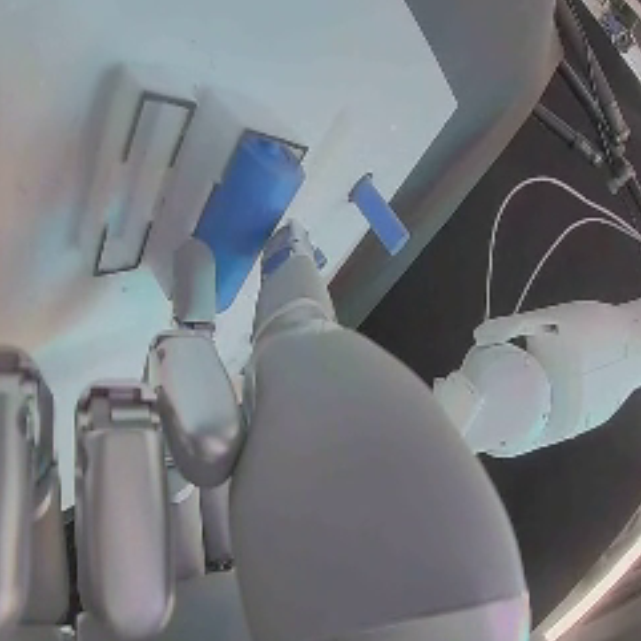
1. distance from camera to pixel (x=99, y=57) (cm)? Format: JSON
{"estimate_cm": 7.1}
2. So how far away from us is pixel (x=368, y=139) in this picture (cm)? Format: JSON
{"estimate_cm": 21.2}
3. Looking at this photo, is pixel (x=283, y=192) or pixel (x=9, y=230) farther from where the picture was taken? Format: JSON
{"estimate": "pixel (x=283, y=192)"}
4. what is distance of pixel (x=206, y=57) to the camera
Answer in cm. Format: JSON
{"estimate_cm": 9.7}
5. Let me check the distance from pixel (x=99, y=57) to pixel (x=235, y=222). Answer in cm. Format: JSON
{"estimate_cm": 6.2}
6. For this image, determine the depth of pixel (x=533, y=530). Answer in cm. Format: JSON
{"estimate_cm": 91.0}
